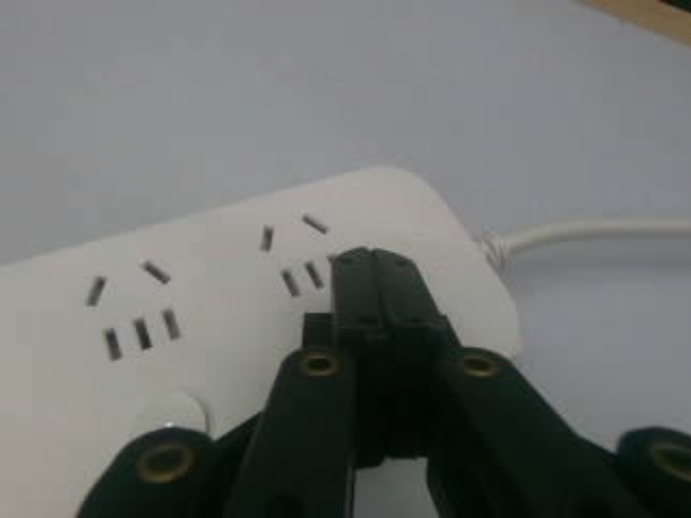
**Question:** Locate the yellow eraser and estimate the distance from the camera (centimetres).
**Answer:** I don't see any yellow eraser in this image.

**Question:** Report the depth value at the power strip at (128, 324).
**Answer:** It's about 10.4cm away.

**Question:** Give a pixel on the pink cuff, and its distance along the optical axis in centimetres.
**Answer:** There isn't a pink cuff in this view.

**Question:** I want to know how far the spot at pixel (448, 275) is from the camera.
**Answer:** I'd estimate 12.6cm.

